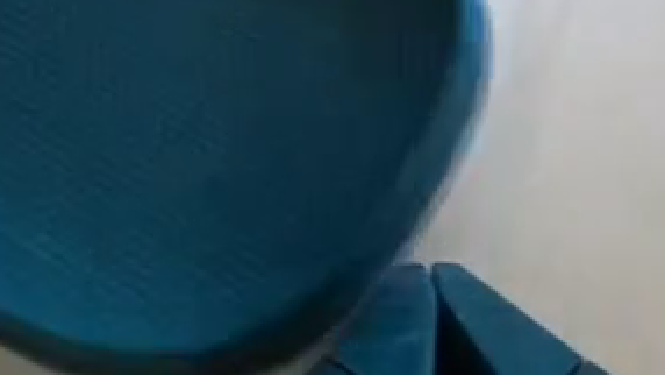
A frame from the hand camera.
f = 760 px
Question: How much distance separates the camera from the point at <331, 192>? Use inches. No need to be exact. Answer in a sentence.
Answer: The range from the camera to the point at <331, 192> is 5 inches.

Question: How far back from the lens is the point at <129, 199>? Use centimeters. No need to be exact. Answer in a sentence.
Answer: From where the picture was taken, the point at <129, 199> is about 11 centimeters away.

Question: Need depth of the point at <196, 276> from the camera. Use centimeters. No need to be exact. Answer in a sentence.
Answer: The point at <196, 276> appears at a camera distance of 11 centimeters.

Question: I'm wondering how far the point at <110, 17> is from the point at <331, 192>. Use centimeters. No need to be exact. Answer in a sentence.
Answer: From the point at <331, 192> to the point at <110, 17> it is 5 centimeters.

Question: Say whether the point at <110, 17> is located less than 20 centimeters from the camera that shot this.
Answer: Yes

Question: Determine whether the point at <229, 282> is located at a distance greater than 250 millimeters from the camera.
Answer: No

